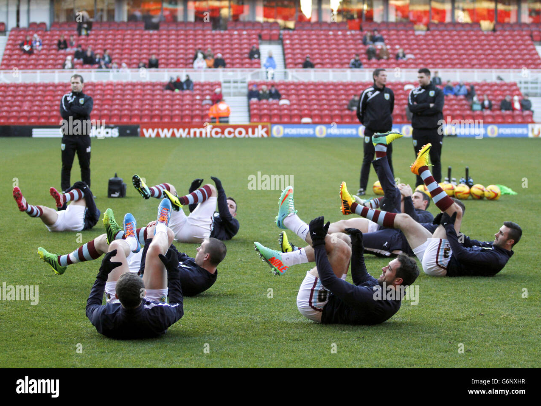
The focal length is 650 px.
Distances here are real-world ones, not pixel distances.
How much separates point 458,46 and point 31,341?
129 feet

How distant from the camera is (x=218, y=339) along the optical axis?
4875mm

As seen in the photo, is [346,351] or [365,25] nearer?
[346,351]

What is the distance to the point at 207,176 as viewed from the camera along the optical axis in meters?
15.2

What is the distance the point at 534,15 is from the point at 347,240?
4527cm

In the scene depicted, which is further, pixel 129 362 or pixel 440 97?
pixel 440 97

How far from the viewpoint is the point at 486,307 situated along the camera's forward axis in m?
5.74

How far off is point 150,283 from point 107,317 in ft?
1.58

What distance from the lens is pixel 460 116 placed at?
32591 millimetres

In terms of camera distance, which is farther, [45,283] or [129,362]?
[45,283]

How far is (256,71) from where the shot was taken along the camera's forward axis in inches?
1428

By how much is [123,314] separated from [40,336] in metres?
0.70

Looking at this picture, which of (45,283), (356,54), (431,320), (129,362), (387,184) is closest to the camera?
(129,362)

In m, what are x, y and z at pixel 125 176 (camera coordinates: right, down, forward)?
(-3.40, -0.61, 15.18)

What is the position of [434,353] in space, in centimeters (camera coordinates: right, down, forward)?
(115, 106, 454)

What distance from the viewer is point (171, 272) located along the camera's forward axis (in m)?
4.93

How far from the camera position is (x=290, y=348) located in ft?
15.2

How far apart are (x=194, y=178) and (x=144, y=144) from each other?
10.8 m

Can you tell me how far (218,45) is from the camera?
1543 inches

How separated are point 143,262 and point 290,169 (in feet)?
37.9

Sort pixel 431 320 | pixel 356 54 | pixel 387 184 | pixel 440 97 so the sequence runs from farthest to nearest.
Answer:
pixel 356 54, pixel 440 97, pixel 387 184, pixel 431 320

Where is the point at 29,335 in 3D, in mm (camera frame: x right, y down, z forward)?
(-1806, 990, 4852)

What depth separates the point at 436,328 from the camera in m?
5.15
